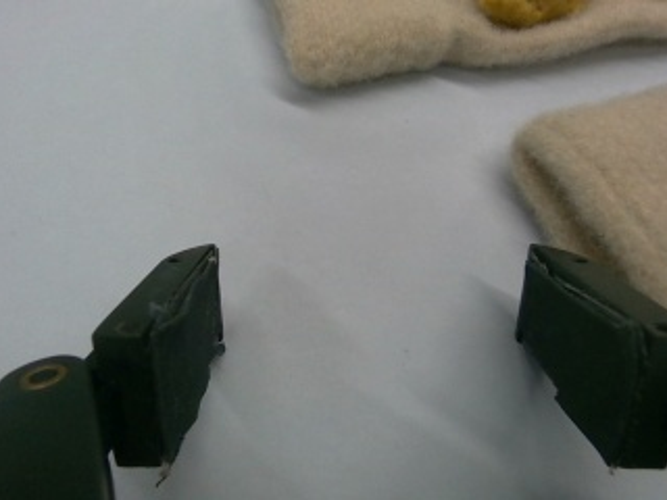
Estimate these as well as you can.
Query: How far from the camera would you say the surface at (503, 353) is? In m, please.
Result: 0.110 m
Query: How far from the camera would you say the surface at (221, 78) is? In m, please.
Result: 0.156 m
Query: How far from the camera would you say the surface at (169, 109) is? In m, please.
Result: 0.149 m
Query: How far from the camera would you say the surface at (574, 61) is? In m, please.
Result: 0.161 m
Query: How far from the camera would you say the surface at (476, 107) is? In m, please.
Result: 0.149 m
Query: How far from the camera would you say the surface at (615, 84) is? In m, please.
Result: 0.156 m
